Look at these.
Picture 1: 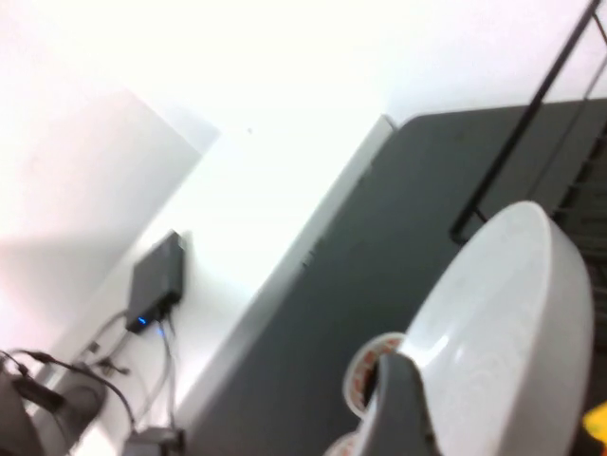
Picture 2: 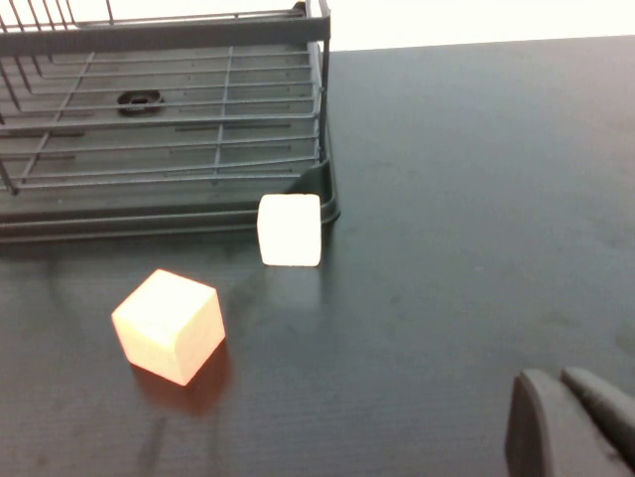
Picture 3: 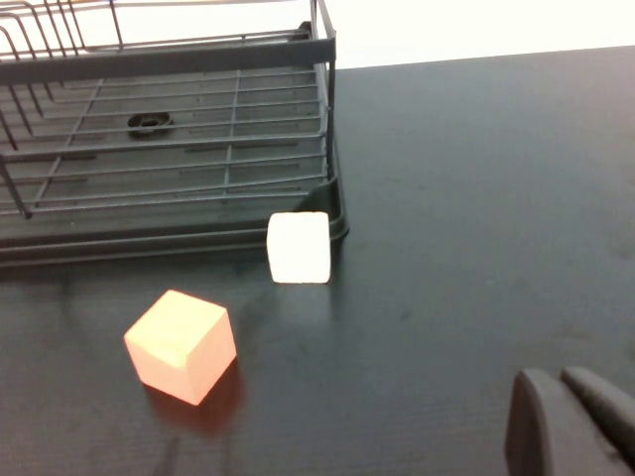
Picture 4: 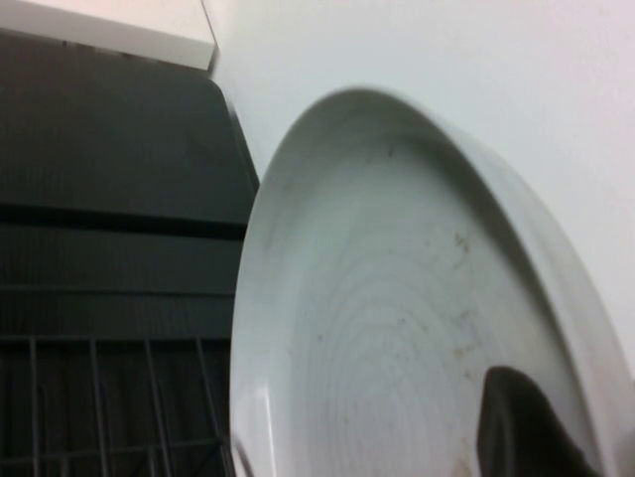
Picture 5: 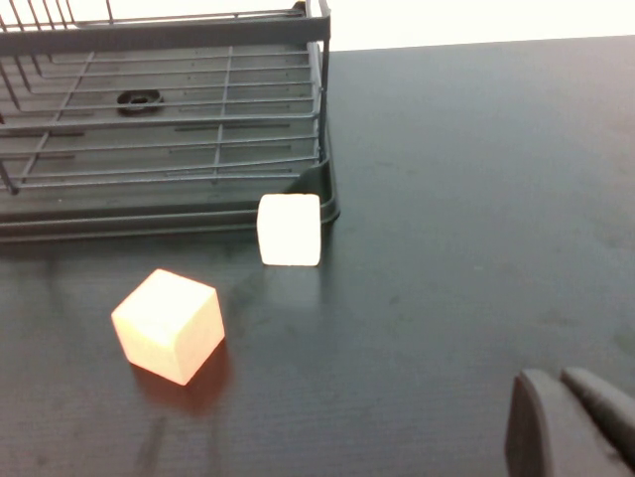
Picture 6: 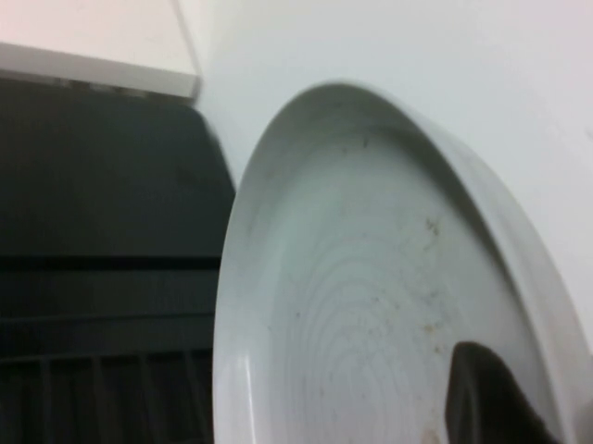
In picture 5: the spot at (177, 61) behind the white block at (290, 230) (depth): 23 centimeters
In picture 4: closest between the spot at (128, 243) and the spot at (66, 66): The spot at (128, 243)
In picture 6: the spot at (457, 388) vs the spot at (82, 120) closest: The spot at (457, 388)
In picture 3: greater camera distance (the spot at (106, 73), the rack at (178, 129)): The rack at (178, 129)
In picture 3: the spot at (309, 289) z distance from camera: 38 centimeters
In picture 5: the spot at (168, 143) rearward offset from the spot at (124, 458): 19 centimeters
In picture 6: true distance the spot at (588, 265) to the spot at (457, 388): 19 centimeters
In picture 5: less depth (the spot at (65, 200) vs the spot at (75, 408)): The spot at (75, 408)
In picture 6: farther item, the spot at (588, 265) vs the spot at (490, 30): The spot at (490, 30)
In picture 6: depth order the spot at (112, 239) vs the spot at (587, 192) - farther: The spot at (112, 239)
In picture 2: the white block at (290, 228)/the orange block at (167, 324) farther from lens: The white block
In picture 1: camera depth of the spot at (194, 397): 81 centimeters
